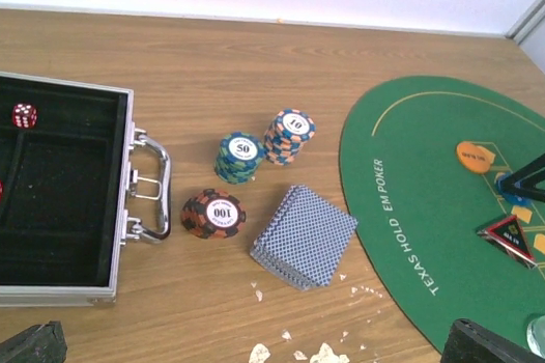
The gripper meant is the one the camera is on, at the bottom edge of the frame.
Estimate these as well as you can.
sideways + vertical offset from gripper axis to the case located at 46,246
left 15.3 cm and down 9.0 cm
